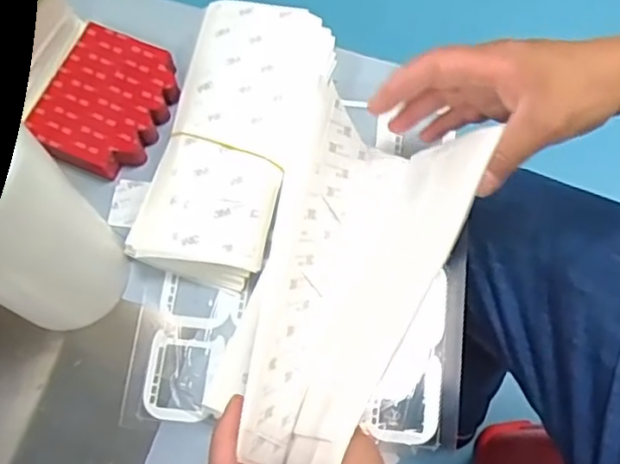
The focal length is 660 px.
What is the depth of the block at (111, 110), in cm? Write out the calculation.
Edge pixels: (140, 40), (70, 164)
Physical span ≈ 11.1 cm
Span in pixels = √((140 - 70)² + (164 - 40)²) = 142 px
Distance = focal length · physical span / span in pixels = 660 · 11.1 / 142 = 51.6 cm
